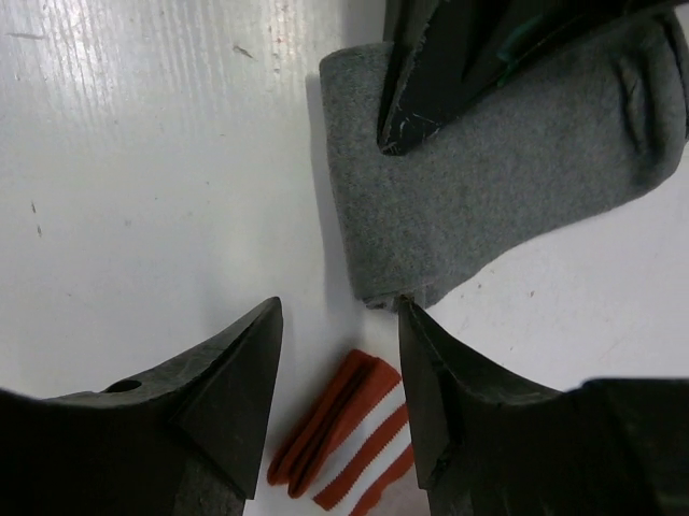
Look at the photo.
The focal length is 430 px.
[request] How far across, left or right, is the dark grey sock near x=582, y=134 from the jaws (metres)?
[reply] 0.108 metres right
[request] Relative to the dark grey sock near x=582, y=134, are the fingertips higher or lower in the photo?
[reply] lower
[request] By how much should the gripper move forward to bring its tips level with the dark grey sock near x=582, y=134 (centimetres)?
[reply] 8.3 centimetres
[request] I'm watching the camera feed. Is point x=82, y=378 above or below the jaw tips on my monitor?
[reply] below
